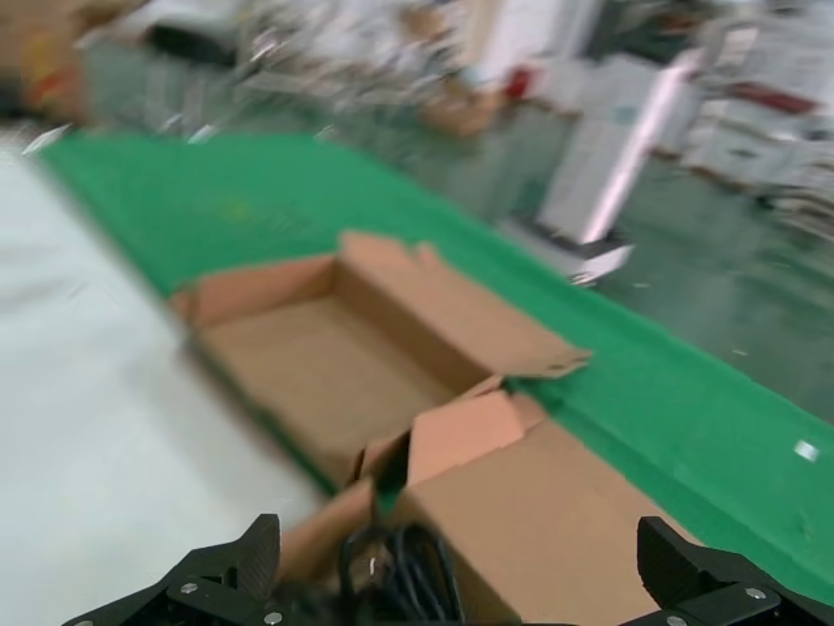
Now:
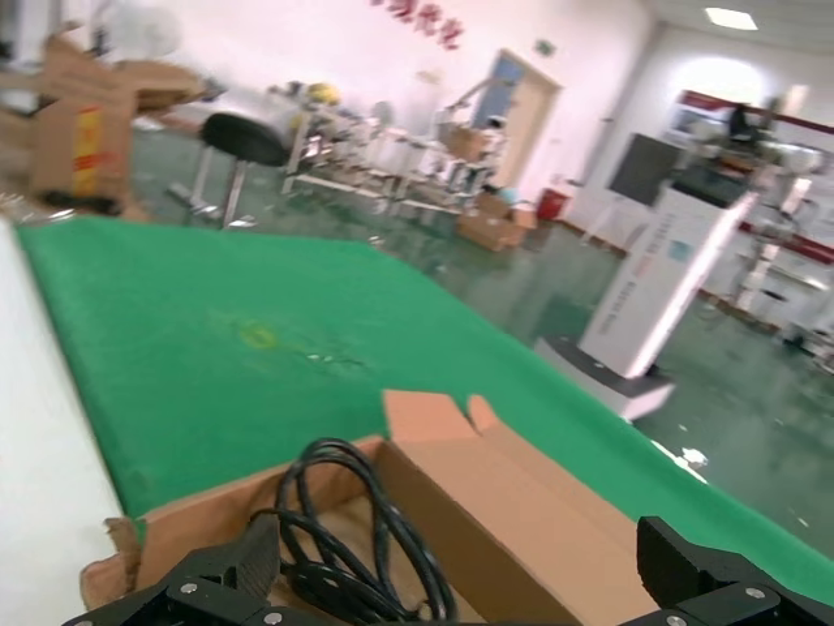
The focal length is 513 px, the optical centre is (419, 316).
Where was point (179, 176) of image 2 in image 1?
[132, 93]
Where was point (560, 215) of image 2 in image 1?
[532, 92]
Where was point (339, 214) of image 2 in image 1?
[302, 115]
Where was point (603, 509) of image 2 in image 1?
[496, 304]
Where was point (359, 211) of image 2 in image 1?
[321, 110]
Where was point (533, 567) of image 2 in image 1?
[423, 319]
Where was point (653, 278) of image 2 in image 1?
[603, 145]
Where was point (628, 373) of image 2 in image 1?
[584, 239]
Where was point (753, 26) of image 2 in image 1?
out of view
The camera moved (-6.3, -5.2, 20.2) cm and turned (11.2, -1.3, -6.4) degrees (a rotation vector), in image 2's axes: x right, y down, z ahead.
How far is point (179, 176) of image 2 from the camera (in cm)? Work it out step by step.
In image 1: (132, 93)
Lens distortion: small
With the camera's turn undone = (132, 93) rotated by (-11.2, 1.3, 6.4) degrees = (184, 179)
Shift in x = 184 - 179 = 5 px, too small to triangulate
Depth ~ 351.6 cm
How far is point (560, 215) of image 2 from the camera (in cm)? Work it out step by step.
In image 1: (532, 92)
Lens distortion: small
With the camera's turn undone = (532, 92) rotated by (-11.2, 1.3, 6.4) degrees = (555, 216)
Shift in x = 555 - 560 = -5 px, too small to triangulate
Depth ~ 706.5 cm
